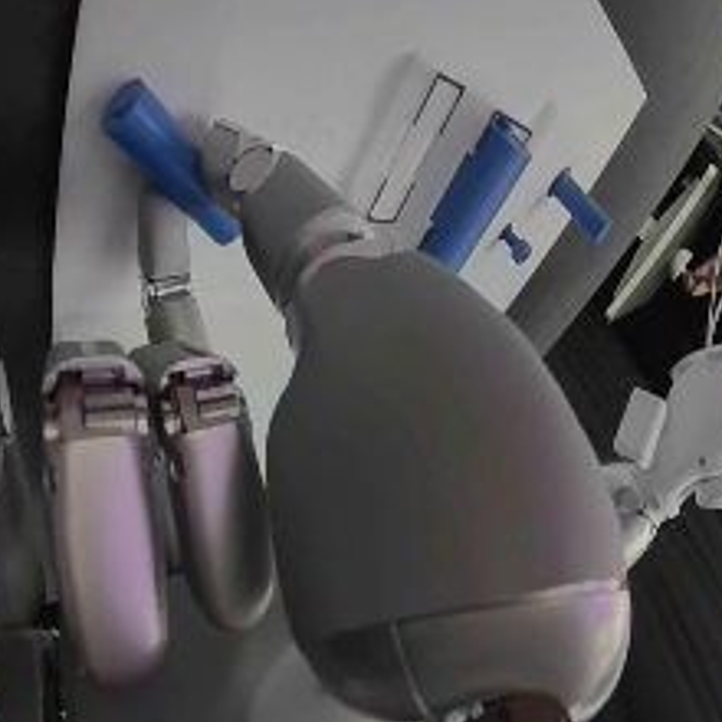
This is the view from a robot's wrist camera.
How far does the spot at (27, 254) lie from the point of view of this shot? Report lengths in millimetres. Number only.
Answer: 108
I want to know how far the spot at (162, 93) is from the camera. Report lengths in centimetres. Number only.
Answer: 10.1
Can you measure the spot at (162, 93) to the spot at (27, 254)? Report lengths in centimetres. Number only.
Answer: 5.9
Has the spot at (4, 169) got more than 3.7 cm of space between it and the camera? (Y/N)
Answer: Y
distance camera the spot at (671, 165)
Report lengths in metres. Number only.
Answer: 0.542
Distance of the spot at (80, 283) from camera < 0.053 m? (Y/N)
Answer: N
